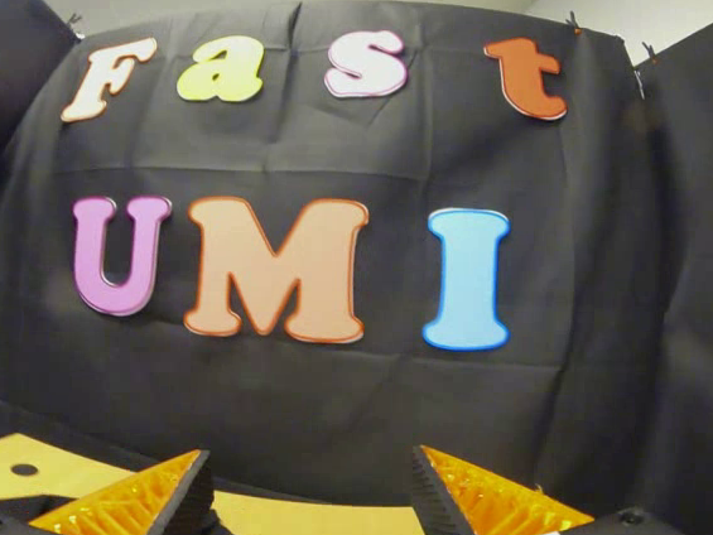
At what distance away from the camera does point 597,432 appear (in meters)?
0.69

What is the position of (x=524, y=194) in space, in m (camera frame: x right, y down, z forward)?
(0.348, -0.173, 0.800)

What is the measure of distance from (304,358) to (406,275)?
0.866ft

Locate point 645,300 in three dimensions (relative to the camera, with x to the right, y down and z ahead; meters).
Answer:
(0.627, 0.063, 0.736)

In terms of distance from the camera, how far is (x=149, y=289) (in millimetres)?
802

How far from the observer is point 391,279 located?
0.79 meters

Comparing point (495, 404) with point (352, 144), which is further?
point (352, 144)

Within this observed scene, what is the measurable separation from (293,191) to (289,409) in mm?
494

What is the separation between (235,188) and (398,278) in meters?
0.40

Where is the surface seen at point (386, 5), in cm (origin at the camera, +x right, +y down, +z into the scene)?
(11.1, -82.0, 93.5)

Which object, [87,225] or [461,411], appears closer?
[461,411]

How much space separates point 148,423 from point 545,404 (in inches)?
32.46

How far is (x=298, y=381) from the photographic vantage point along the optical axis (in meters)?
0.76

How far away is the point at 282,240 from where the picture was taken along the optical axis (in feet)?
2.66

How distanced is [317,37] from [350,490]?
119.1cm

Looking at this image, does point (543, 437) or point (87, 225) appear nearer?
point (543, 437)

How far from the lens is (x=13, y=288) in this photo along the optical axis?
0.81 meters

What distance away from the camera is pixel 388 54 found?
35.36 inches

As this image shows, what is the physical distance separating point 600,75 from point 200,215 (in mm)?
1072

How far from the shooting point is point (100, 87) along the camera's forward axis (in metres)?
0.92

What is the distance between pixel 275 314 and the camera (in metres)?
0.79
